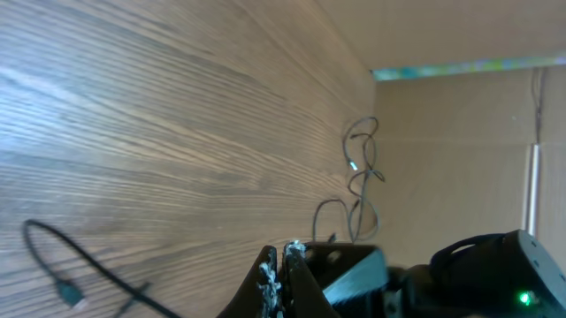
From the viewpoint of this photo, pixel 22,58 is 259 millimetres away.
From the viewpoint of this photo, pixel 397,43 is 784 millimetres away.
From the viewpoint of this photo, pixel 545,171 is 714 millimetres away.
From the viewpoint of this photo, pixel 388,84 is 997 millimetres away.
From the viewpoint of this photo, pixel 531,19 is 618 millimetres away.
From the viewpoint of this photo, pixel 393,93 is 981 millimetres away.
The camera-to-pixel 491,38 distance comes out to 698 millimetres.
